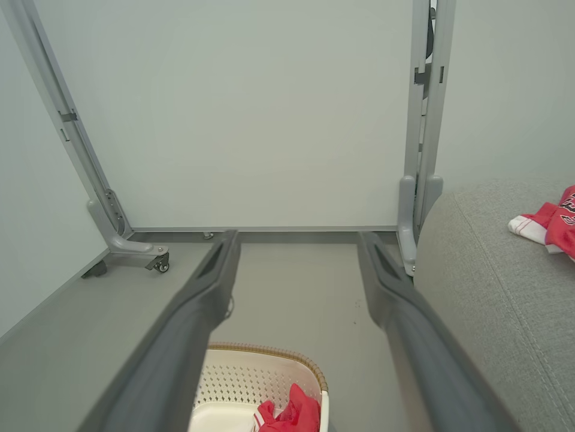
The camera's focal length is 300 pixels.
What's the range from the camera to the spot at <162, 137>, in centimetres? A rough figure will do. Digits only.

87

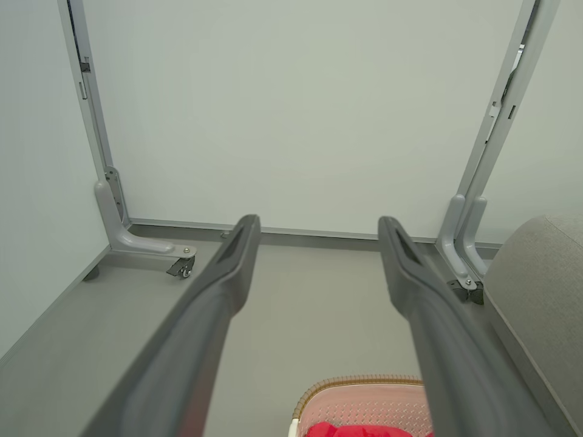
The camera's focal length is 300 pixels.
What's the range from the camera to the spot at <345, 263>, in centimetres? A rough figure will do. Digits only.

89

